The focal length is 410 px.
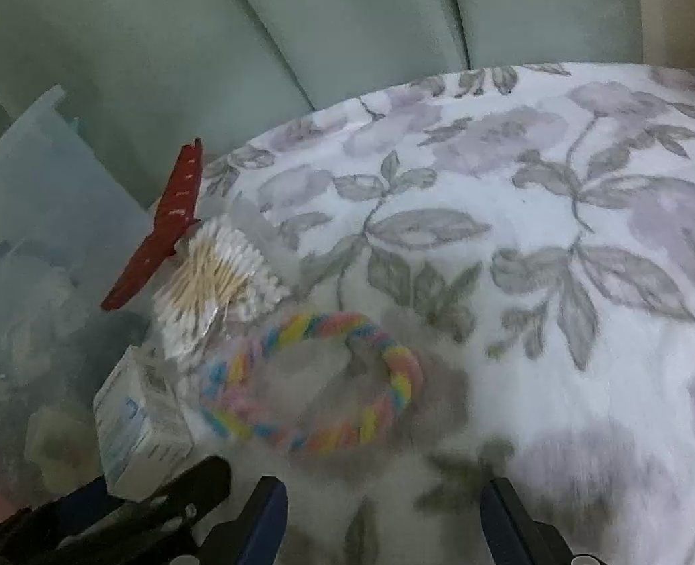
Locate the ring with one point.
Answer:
(319,386)

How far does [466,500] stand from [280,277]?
0.479ft

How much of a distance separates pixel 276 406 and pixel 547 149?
0.601 ft

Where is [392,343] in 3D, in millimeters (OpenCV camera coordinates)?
(17, 23, 156)

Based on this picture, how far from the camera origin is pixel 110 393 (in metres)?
0.19

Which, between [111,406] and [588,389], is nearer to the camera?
[588,389]

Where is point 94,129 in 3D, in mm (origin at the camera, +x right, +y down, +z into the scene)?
(-211, -141, 284)

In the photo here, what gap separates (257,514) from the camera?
0.09 m

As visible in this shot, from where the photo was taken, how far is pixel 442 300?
0.16 m

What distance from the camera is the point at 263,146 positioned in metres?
0.32

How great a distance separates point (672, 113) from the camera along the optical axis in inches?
6.73

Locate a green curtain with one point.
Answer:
(239,24)

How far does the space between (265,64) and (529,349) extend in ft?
0.88

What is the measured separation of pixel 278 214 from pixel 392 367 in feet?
0.47

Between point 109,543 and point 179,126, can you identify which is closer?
point 109,543

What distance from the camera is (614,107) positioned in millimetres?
191

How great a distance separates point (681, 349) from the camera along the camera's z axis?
0.341ft

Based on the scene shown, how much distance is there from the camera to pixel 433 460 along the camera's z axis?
0.12 metres

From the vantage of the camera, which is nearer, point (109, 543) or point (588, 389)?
point (109, 543)
